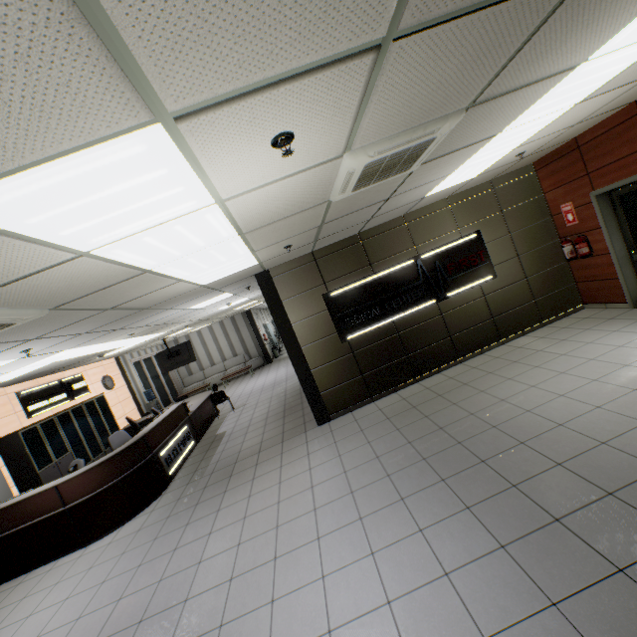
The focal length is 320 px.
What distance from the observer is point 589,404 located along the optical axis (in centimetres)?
378

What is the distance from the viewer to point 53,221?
167cm

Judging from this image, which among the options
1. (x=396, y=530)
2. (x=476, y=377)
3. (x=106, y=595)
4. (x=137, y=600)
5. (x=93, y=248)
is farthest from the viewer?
(x=476, y=377)

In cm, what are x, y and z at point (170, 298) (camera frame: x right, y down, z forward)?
(-237, -33, 510)

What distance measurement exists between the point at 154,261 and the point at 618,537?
429 centimetres

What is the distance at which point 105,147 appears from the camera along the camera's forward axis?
51.4 inches

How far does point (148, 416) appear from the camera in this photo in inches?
452

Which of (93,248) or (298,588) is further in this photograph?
(298,588)

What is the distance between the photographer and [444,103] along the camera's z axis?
7.13 ft

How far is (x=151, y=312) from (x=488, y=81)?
562cm

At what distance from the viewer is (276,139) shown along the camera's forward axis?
175 centimetres

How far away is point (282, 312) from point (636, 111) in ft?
20.9

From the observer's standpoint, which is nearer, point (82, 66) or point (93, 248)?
point (82, 66)

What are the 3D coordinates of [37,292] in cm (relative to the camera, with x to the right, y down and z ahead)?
(-225, -21, 255)

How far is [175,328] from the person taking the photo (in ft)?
36.3

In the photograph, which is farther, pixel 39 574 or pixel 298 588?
pixel 39 574

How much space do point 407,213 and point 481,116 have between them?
3.80 meters

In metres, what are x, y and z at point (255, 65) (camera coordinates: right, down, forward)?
(-0.24, -0.96, 1.20)

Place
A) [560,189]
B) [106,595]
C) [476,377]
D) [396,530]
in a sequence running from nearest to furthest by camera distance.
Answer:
[396,530], [106,595], [476,377], [560,189]

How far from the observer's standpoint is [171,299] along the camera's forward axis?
5.22m

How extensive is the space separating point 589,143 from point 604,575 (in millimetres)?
6439

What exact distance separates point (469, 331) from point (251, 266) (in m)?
4.64

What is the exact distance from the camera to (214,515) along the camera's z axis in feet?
15.5
